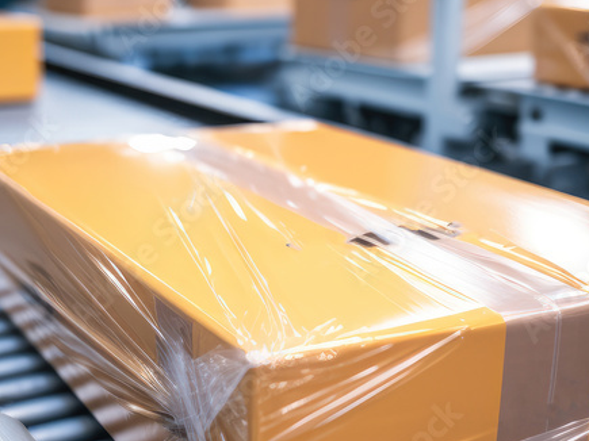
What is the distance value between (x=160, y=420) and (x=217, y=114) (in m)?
2.45

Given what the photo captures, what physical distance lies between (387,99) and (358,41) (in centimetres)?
34

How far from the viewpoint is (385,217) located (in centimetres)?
142

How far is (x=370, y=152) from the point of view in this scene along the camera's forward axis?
188 cm

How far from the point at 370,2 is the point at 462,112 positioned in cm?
75

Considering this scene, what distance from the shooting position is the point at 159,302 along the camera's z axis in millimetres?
1087

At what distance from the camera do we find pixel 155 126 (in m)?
3.56

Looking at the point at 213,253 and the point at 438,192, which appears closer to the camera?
the point at 213,253

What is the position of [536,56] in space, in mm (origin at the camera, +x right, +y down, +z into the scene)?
(824, -559, 3297)

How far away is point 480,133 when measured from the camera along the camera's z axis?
3.86m

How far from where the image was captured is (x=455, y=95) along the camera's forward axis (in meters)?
3.84

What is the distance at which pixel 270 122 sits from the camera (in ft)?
10.1

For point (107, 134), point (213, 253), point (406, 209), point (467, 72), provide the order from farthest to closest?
point (467, 72)
point (107, 134)
point (406, 209)
point (213, 253)

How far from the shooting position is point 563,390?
107 centimetres

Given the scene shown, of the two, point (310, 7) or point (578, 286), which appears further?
point (310, 7)

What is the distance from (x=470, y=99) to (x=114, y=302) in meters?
2.83

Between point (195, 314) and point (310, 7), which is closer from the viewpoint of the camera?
point (195, 314)

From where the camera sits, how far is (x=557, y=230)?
133 centimetres

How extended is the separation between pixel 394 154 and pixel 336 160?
0.13 m

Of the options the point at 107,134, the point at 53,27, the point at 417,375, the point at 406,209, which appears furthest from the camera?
the point at 53,27

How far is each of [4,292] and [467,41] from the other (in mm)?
2880

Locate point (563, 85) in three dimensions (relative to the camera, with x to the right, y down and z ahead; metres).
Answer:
(0.90, -0.45, 3.23)

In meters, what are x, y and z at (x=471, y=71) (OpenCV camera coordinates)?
(0.73, -0.62, 4.01)
